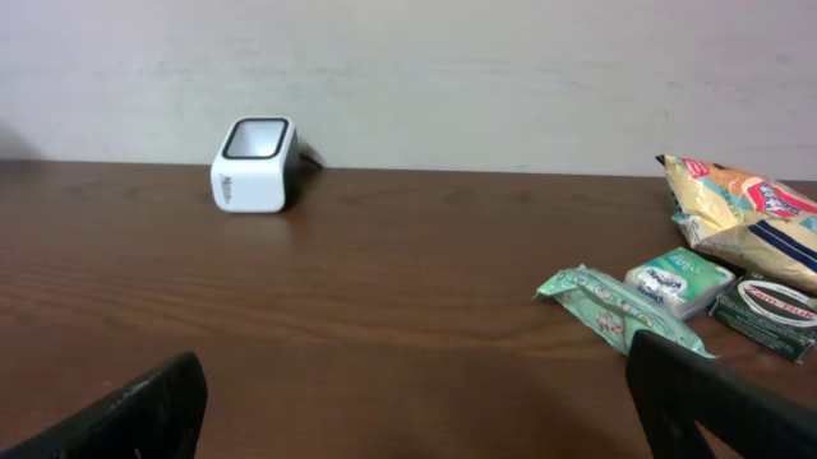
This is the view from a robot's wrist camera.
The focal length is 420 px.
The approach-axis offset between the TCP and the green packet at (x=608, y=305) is 18.1 cm.
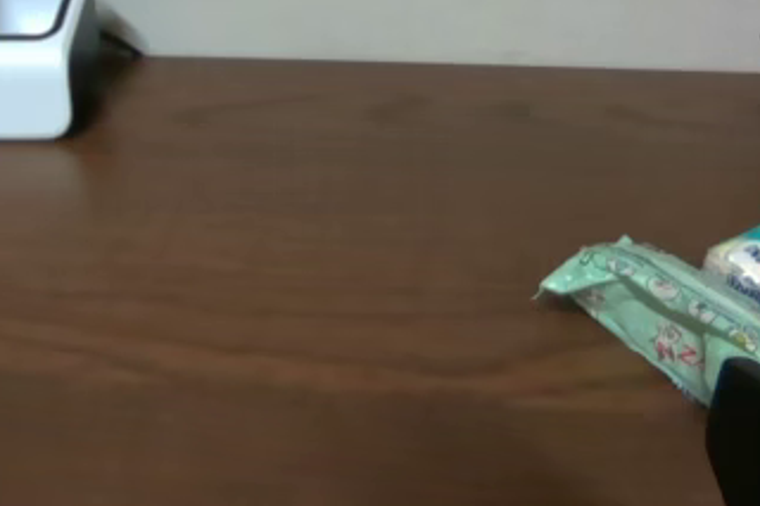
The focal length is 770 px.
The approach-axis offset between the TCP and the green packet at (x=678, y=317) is 17.9 cm.
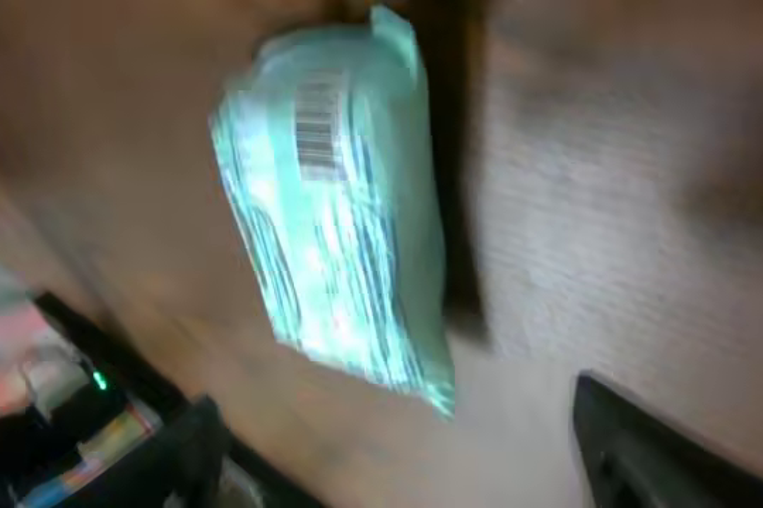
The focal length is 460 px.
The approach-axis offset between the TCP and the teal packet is 3.6 cm.
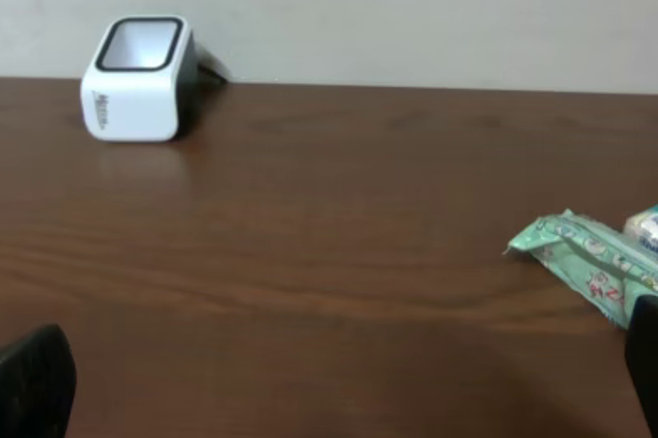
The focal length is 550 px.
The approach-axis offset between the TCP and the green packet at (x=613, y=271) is 17.5 cm.
